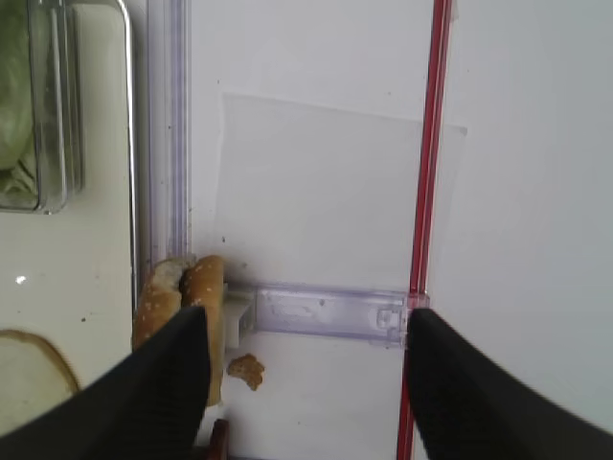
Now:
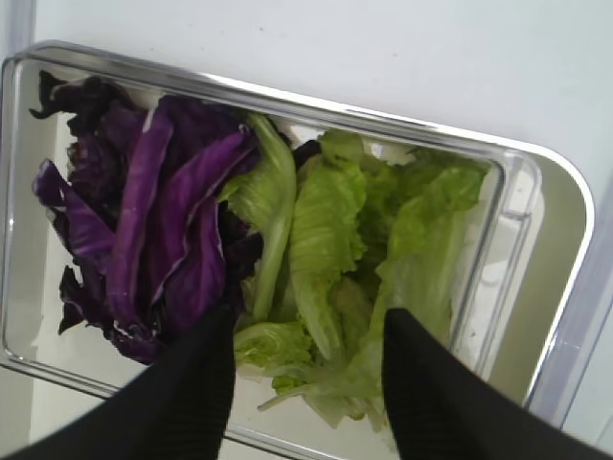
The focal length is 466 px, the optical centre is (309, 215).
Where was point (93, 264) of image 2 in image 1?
out of view
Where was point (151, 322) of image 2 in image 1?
out of view
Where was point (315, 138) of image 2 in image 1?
out of view
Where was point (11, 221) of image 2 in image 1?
out of view
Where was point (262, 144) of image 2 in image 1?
out of view
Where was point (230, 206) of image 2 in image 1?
out of view
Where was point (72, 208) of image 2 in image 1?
out of view
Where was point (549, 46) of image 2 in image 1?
out of view
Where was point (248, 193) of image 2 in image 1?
out of view
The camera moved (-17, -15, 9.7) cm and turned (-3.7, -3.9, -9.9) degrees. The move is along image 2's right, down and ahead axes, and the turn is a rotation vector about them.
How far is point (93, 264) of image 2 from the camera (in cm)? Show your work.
In image 1: out of view, so can't triangulate
Depth by eye: about 22.1 cm
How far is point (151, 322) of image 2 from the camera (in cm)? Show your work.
In image 1: out of view, so can't triangulate
Depth by eye: about 20.7 cm
